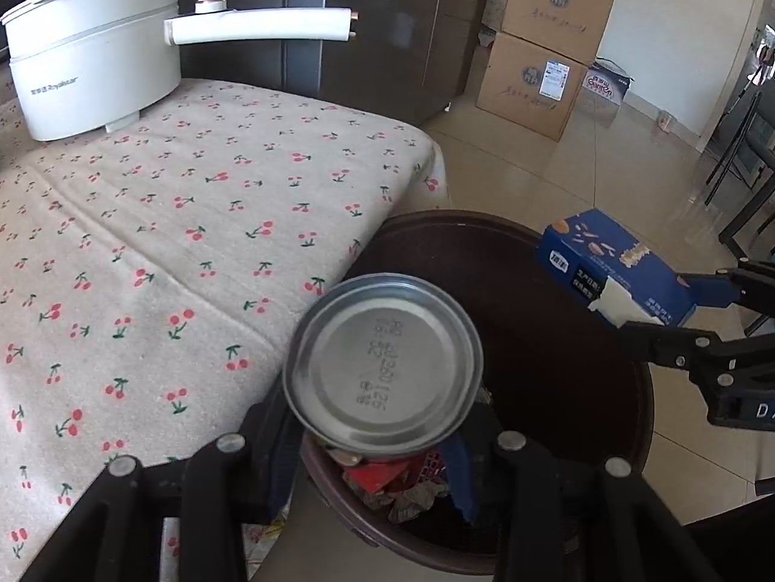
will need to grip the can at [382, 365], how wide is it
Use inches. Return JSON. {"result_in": 2.0}
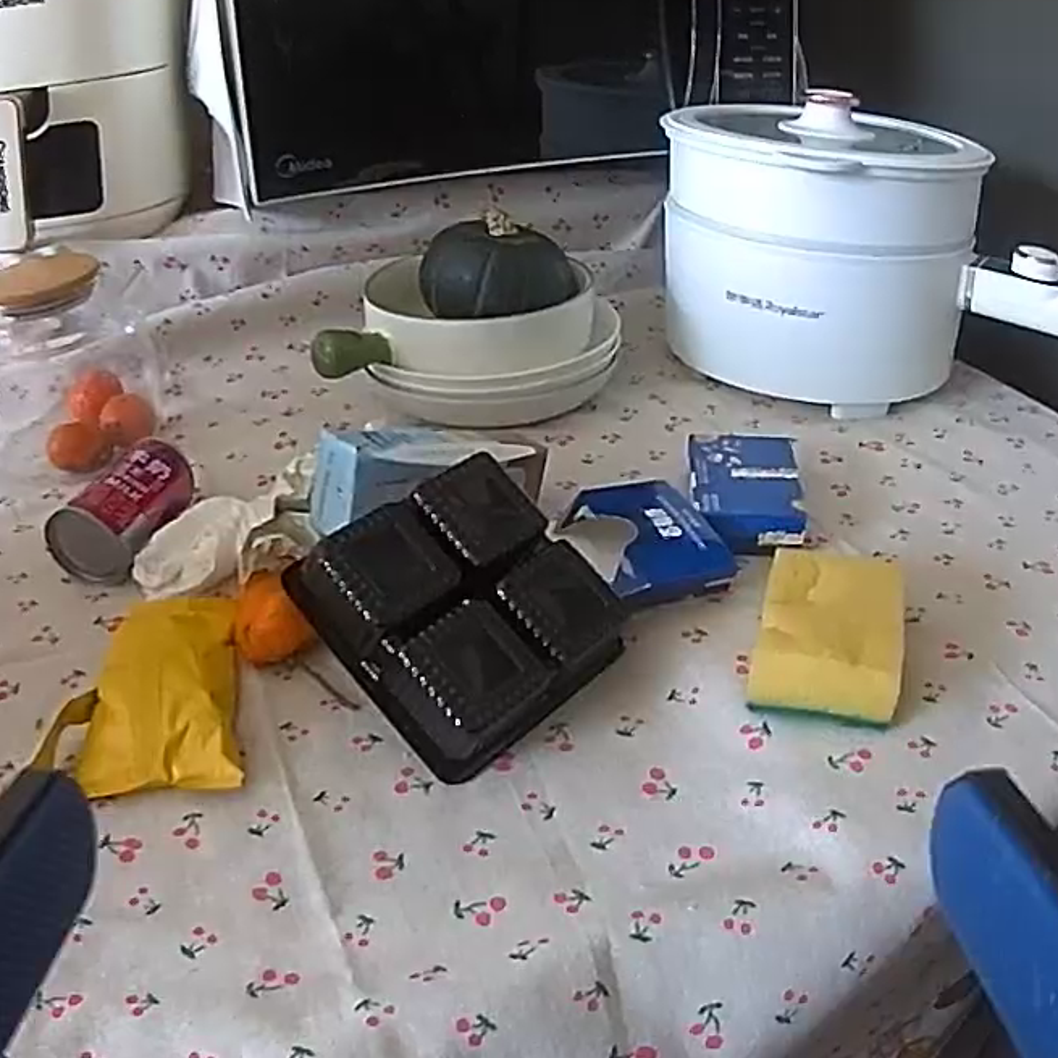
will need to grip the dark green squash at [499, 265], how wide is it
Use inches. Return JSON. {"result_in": 3.9}
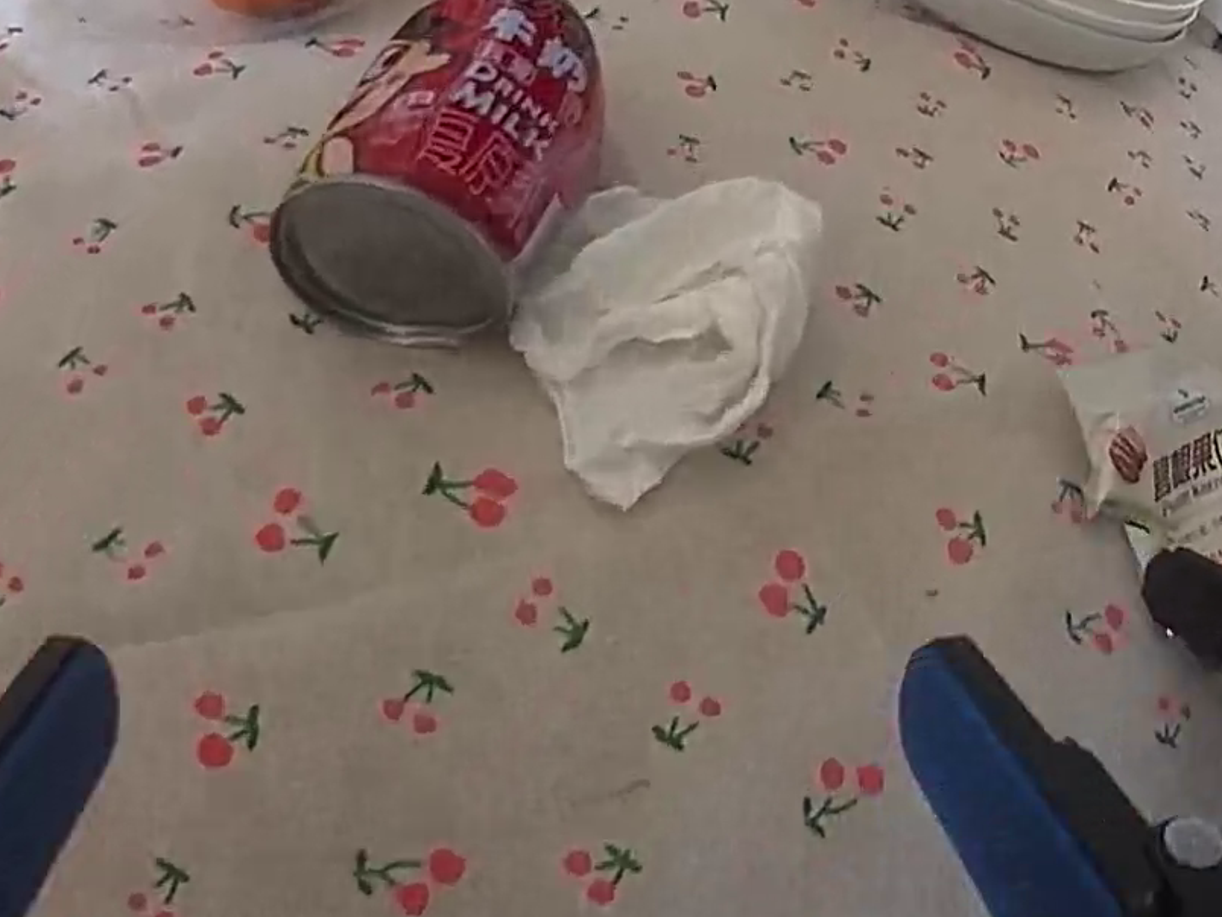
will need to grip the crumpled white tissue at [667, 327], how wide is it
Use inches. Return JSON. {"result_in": 2.0}
